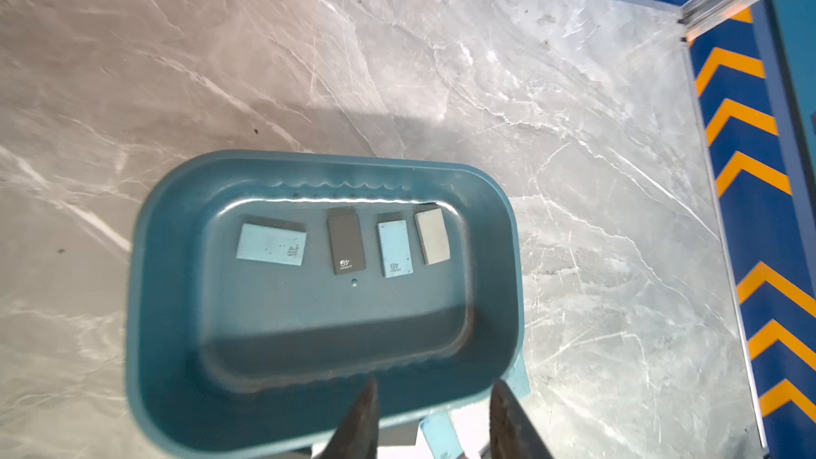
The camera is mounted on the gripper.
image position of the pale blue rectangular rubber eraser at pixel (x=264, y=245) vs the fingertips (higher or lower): higher
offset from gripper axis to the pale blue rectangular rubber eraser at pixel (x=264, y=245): 129 millimeters left, 34 millimeters down
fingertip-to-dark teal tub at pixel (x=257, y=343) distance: 196 millimeters
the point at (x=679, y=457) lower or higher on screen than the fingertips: lower
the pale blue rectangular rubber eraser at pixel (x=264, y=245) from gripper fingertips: 193 millimeters
